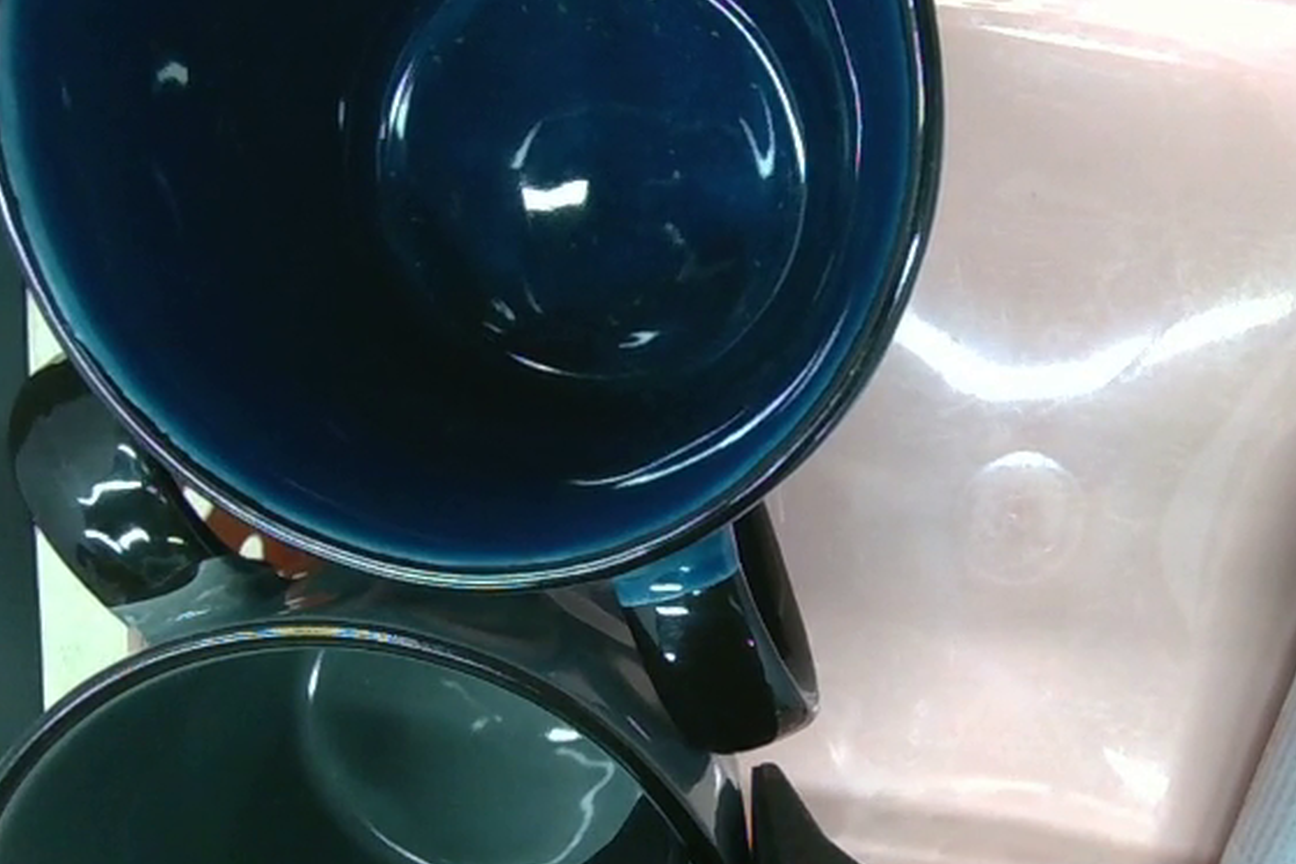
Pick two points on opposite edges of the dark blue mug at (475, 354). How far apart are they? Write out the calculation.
True span: about 7.9 cm
Endpoints: (68, 354), (882, 354)
Apparent span = 882 - 68 = 814 px
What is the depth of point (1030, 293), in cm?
17.8
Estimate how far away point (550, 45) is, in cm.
16.0
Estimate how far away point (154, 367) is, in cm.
10.2
